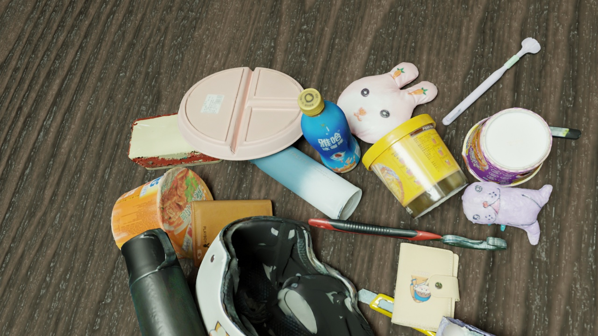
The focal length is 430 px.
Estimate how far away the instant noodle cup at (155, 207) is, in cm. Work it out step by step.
Opposite edges: (117, 200), (212, 200)
True size parallel to the image plane ≈ 15.7 cm
Size in pixels = 212 − 117 = 95 px
Depth = focal length × true size ÷ size in pixels = 430 × 15.7 ÷ 95 = 71.1 cm
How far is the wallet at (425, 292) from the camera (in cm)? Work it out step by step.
Opposite edges: (425, 245), (425, 330)
True size parallel to the image plane ≈ 11.8 cm
Size in pixels = 330 − 245 = 85 px
Depth = focal length × true size ÷ size in pixels = 430 × 11.8 ÷ 85 = 59.7 cm
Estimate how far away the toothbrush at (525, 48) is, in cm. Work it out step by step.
Opposite edges: (442, 120), (537, 41)
True size parallel to the image plane ≈ 19.4 cm
Size in pixels = √((537 − 442)² + (120 − 41)²) = 124 px
Depth = focal length × true size ÷ size in pixels = 430 × 19.4 ÷ 124 = 67.3 cm
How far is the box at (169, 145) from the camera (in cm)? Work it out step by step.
Opposite edges: (132, 124), (221, 161)
True size parallel to the image plane ≈ 17.5 cm
Size in pixels = √((221 − 132)² + (161 − 124)²) = 96 px
Depth = focal length × true size ÷ size in pixels = 430 × 17.5 ÷ 96 = 78.4 cm
